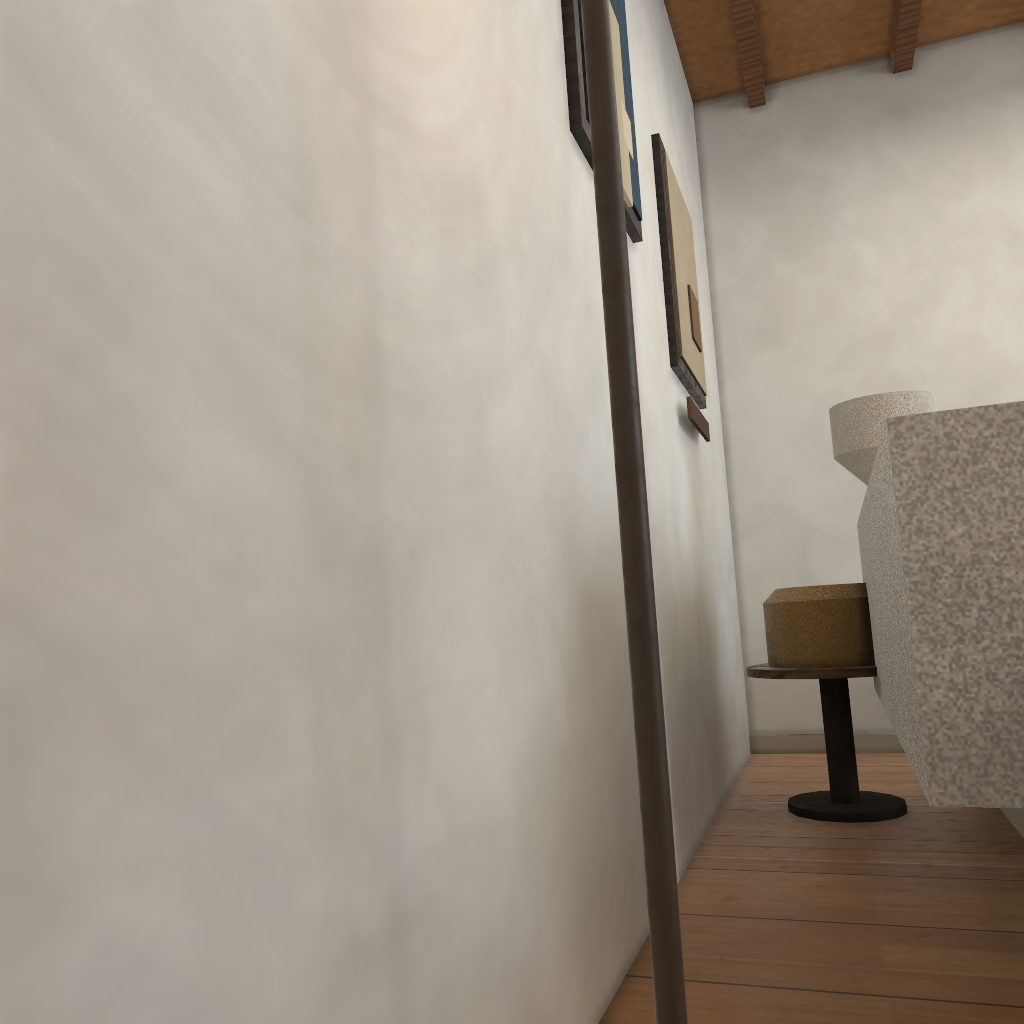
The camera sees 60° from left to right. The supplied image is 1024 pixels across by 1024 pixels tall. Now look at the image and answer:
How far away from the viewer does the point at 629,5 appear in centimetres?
309.2

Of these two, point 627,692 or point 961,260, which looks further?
point 961,260

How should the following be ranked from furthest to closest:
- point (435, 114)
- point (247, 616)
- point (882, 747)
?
1. point (882, 747)
2. point (435, 114)
3. point (247, 616)

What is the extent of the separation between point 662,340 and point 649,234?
1.182ft

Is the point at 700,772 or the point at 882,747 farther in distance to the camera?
the point at 882,747

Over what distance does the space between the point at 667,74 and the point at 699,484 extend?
6.143 ft

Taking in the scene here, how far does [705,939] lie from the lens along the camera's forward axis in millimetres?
1961

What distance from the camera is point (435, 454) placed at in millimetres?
1156

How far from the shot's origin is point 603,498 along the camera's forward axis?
2.012 meters

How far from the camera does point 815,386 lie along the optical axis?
178.72 inches

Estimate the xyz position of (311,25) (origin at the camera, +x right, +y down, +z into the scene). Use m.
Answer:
(-0.217, -0.528, 0.957)

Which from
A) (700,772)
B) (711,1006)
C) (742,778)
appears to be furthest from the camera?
(742,778)

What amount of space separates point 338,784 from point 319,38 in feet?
2.611

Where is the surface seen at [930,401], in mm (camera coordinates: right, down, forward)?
(1444, -381, 3045)

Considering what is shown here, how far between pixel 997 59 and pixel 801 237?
1.233 m

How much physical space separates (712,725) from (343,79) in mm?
2779

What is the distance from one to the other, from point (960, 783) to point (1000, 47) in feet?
14.569

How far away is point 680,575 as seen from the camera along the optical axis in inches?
115.35

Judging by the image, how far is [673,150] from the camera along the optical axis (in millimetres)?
3876

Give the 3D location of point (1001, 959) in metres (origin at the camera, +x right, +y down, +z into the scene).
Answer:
(0.977, 0.893, 1.760)

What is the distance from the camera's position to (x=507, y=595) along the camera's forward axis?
135.9 centimetres

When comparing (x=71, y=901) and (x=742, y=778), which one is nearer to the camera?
(x=71, y=901)

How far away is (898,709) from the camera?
1936 millimetres
